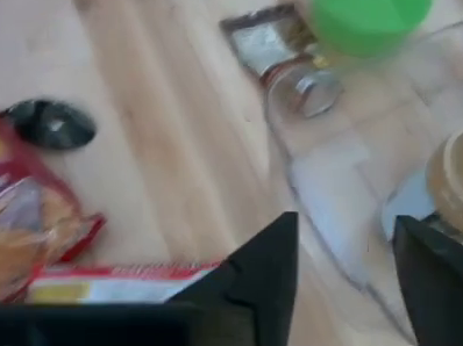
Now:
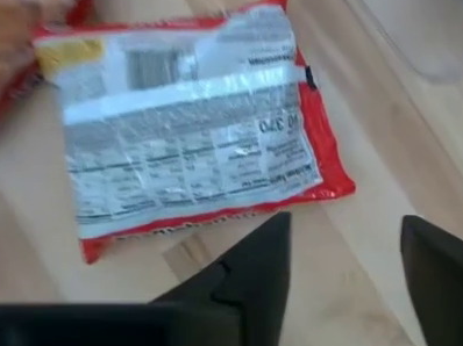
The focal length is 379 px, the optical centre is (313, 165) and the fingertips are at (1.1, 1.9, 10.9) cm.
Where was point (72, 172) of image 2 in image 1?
out of view
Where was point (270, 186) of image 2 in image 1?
out of view
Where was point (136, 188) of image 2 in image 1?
out of view
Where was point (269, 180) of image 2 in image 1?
out of view
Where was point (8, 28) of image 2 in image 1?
[14, 261]
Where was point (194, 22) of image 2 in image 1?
[169, 273]
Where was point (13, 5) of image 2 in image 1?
[24, 246]
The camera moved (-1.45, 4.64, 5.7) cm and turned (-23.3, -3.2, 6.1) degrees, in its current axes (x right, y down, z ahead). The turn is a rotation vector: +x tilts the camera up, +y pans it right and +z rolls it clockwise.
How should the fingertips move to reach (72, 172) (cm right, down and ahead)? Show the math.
Same point in image 1: out of view, so can't triangulate
Depth by eye ~ 17.4 cm
Right of the camera = (x - centre x) * depth / focal length = (72 - 313) * 17.4 / 379 = -11.1 cm
Down from the camera = (y - centre y) * depth / focal length = (172 - 165) * 17.4 / 379 = 0.3 cm
From the fingertips = (right, down, depth) - fingertips = (-11.1, 0.3, 17.4) - (1.1, 1.9, 10.9) = (-12.2, -1.6, 6.5) cm
Between the fingers? no
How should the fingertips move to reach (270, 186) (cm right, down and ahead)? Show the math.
Same point in image 1: out of view, so can't triangulate
Depth by eye ~ 17.8 cm
Right of the camera = (x - centre x) * depth / focal length = (270 - 313) * 17.8 / 379 = -2.0 cm
Down from the camera = (y - centre y) * depth / focal length = (186 - 165) * 17.8 / 379 = 1.0 cm
From the fingertips = (right, down, depth) - fingertips = (-2.0, 1.0, 17.8) - (1.1, 1.9, 10.9) = (-3.1, -0.9, 6.9) cm
Between the fingers? no
